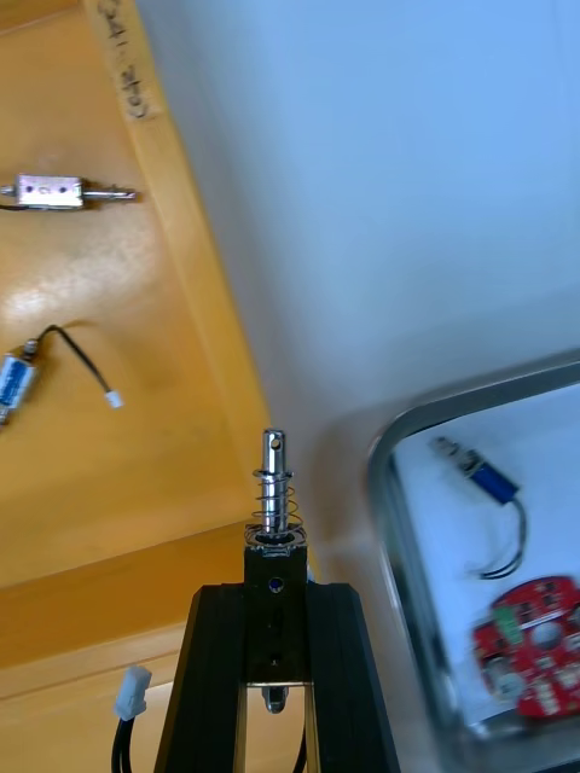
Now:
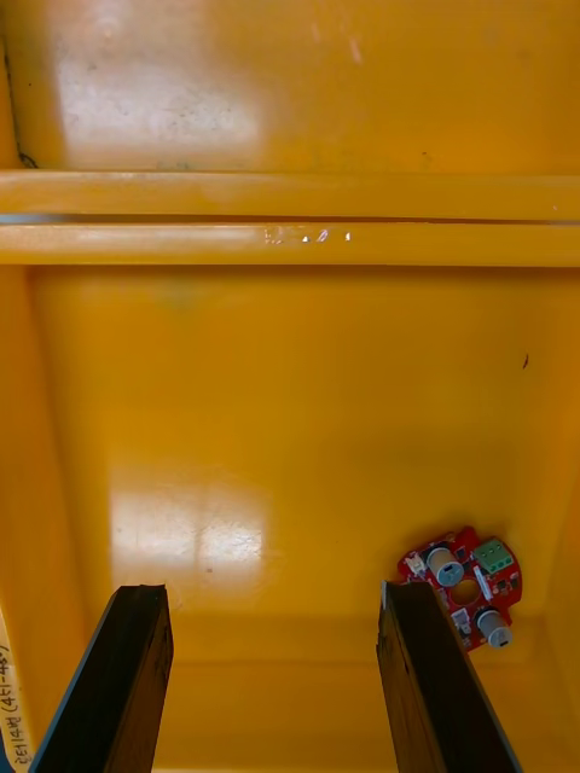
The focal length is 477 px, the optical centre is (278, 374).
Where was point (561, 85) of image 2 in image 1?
[166, 476]
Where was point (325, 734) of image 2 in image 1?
out of view
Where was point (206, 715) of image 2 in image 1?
out of view
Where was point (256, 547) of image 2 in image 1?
out of view
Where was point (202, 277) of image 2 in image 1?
out of view
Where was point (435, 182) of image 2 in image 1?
[30, 668]
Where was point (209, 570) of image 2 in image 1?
out of view
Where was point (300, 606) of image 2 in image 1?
out of view
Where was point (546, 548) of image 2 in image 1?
out of view
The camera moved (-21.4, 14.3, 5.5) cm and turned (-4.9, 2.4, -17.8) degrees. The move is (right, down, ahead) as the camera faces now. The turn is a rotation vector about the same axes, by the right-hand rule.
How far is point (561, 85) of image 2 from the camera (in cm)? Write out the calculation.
Same point in image 1: (166, 476)
Lens distortion: small
With the camera's turn undone = (166, 476) rotated by (4.9, -2.4, 17.8) degrees = (127, 394)
Disparity in x = 127 − 561 = -434 px
Pixels from centre = 127 − 278 = -151 px
Depth = (focal length × move right − pixels from centre × move ahead) / disparity = (477 × (-21.4) − (-151) × 5.5) / (-434) = (-10207.8 − (-830.5)) / (-434) = -9377.3 / (-434) = 21.6 cm
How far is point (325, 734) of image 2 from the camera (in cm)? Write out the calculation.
Same point in image 1: out of view, so can't triangulate
Estimated depth ≈ 28.5 cm
